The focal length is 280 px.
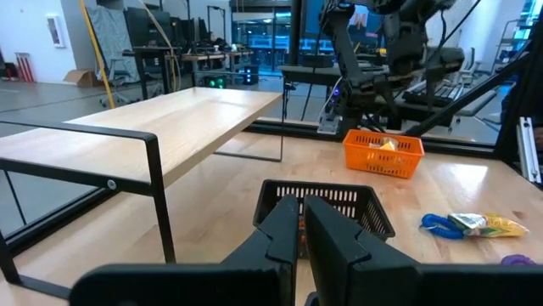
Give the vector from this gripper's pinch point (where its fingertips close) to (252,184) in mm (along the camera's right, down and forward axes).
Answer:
(-49, 33, 396)

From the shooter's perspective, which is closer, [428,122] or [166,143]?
[166,143]

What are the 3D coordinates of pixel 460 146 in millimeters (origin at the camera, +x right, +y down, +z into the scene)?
(460, -22, 671)

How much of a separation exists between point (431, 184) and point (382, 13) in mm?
349

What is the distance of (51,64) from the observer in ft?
14.65

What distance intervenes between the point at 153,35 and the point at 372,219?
3882 millimetres

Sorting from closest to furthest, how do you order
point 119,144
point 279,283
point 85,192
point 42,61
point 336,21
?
point 279,283, point 119,144, point 85,192, point 336,21, point 42,61

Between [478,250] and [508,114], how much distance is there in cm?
41.9

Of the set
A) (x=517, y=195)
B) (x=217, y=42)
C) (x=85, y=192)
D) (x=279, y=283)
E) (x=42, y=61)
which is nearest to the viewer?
(x=279, y=283)

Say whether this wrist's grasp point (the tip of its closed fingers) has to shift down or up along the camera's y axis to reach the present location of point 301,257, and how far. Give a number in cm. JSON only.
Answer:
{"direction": "down", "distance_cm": 10.2}

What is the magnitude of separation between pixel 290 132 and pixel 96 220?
1.652 ft

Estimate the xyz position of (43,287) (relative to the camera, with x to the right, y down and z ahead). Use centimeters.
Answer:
(-23.8, 13.7, 28.2)

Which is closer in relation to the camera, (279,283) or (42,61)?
(279,283)

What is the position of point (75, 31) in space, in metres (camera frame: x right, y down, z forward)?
(-3.221, -2.003, 4.404)

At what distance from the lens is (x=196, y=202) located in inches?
17.43

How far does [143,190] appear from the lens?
0.19m

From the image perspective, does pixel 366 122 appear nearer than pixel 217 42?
Yes

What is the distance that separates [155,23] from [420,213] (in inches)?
149.13

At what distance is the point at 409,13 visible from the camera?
0.49 metres

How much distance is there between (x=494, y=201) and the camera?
46.3 centimetres

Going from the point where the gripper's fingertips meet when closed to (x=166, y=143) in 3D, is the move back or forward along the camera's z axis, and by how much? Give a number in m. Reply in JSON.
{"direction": "forward", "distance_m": 0.155}

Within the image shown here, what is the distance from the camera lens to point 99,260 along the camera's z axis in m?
0.32

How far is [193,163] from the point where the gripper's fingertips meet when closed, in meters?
0.16

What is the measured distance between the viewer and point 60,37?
430.4 cm

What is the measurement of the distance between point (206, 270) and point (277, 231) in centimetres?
4.0

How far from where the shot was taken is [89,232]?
0.36 m

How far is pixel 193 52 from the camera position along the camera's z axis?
3556mm
